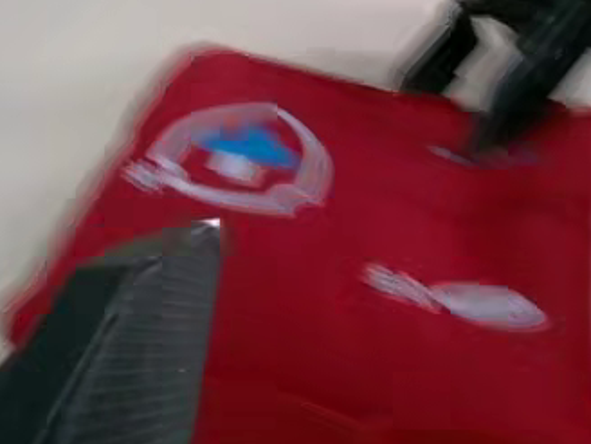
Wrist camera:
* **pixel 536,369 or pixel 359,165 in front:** Pixel 536,369
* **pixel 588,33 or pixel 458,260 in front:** Pixel 458,260
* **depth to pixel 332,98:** 11.3in
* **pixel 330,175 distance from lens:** 10.0in
